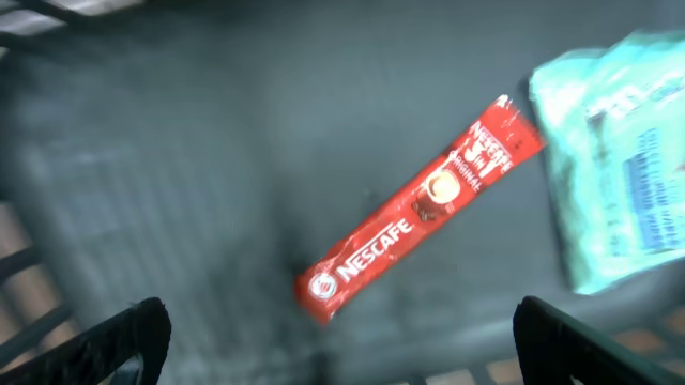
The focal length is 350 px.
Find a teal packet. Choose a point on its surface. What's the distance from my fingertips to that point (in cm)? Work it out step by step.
Where the fingertips would meet: at (340, 316), depth ≈ 9.5 cm
Teal packet: at (607, 92), depth ≈ 16.9 cm
Forward = object depth − fingertip depth = 16.9 − 9.5 = 7.4 cm
Right of the fingertips ≈ 13.1 cm
Down from the fingertips ≈ -8.3 cm
Straight-line distance = √(forward² + right² + down²) = √(7.4² + 13.1² + (-8.3)²) = 17.2 cm
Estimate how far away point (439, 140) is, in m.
0.182
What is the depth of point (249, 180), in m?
0.189
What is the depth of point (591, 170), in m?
0.178
